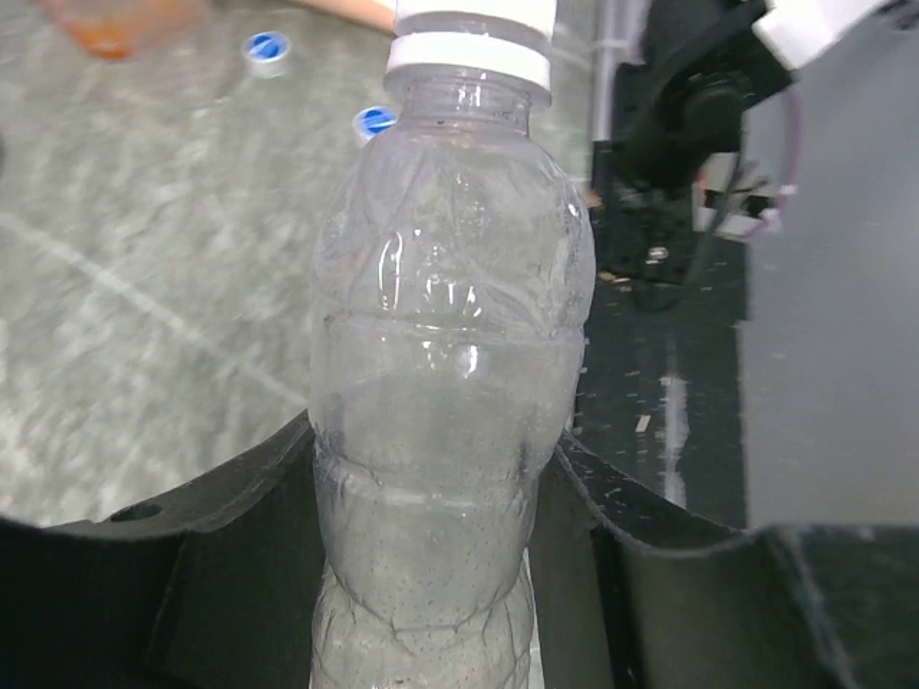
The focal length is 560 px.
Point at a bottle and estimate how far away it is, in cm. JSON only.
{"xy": [454, 269], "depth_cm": 8.7}
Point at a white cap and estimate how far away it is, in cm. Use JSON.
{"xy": [534, 20], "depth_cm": 9.5}
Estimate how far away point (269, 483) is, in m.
0.090
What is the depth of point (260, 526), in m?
0.079
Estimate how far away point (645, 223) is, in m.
0.409
